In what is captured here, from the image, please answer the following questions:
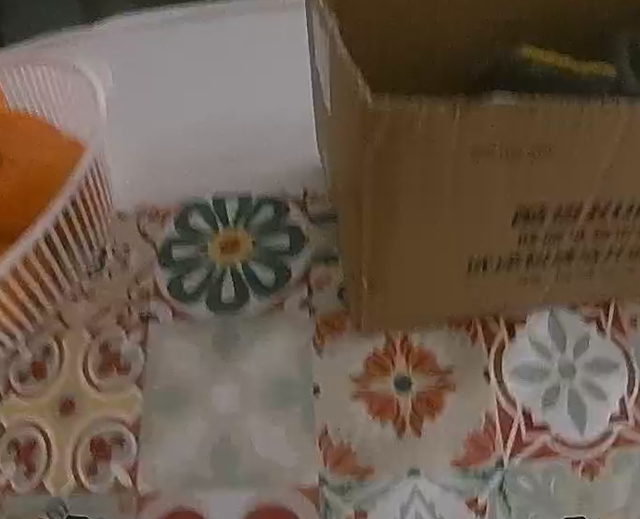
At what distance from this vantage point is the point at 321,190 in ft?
1.221

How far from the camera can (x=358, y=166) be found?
20.6 centimetres

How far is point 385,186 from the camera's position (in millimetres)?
211

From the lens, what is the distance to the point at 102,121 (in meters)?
0.317

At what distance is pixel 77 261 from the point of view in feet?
1.054

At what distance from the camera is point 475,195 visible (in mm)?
219

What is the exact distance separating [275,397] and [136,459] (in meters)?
0.080

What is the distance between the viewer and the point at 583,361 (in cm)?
28.9

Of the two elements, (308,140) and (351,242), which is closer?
(351,242)

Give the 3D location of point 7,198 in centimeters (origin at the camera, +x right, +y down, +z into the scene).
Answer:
(-15.7, -3.7, 25.9)

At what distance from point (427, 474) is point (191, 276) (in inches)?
6.99

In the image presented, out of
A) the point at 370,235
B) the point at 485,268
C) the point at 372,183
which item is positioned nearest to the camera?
the point at 372,183

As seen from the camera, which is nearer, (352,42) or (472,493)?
(472,493)

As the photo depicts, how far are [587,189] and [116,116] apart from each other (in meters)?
0.366

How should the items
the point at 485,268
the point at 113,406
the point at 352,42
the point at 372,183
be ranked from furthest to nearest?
the point at 352,42, the point at 113,406, the point at 485,268, the point at 372,183

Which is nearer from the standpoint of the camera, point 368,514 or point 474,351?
point 368,514

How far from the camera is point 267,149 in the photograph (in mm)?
400

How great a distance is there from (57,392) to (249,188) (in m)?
0.178

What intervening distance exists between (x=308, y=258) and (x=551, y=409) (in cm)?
16.3

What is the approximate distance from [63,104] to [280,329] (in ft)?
0.797

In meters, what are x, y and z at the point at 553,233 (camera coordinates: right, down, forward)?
(0.105, -0.015, 0.243)

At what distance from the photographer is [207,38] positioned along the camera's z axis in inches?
19.94

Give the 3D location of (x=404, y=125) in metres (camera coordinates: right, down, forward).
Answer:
(0.028, -0.046, 0.188)
